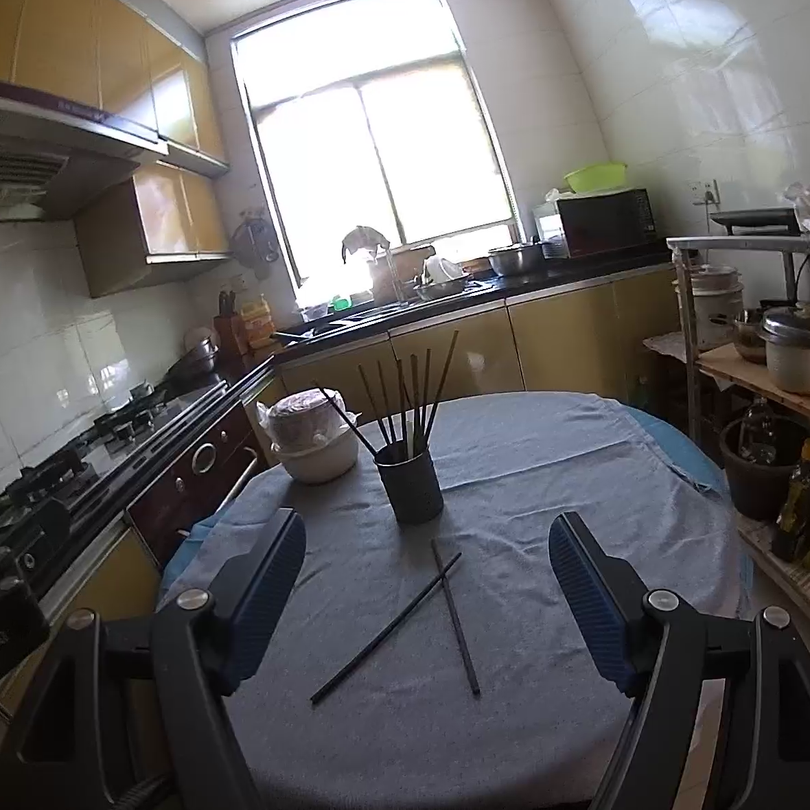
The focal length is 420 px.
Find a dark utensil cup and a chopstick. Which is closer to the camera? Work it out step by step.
Dark utensil cup: at (410, 482), depth ≈ 56.7 cm
Chopstick: at (318, 697), depth ≈ 33.4 cm
Depths: 33.4 < 56.7
Closer to the camera: chopstick
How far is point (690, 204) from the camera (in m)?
1.281
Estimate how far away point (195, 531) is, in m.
0.696
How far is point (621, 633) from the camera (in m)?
0.068
